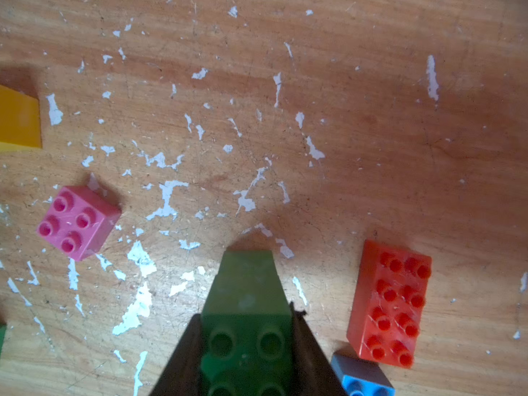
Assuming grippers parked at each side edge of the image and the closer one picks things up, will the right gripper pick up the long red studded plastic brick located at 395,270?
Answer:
yes
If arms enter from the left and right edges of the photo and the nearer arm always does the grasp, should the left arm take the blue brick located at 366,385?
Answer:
no
